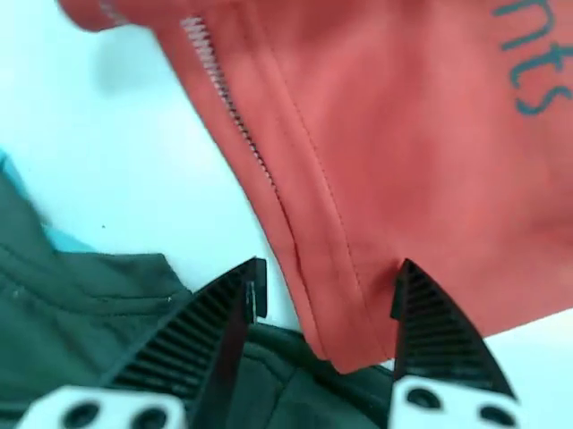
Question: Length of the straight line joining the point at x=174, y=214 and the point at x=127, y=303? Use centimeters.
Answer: ~4.3 centimeters.

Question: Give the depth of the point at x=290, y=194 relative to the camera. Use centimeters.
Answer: ~14.4 centimeters.

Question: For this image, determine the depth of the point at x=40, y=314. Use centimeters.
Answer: ~16.5 centimeters.

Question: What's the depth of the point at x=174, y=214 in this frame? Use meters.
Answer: ~0.155 meters.

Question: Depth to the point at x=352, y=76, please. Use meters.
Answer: ~0.140 meters.

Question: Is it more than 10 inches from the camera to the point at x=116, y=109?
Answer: No.

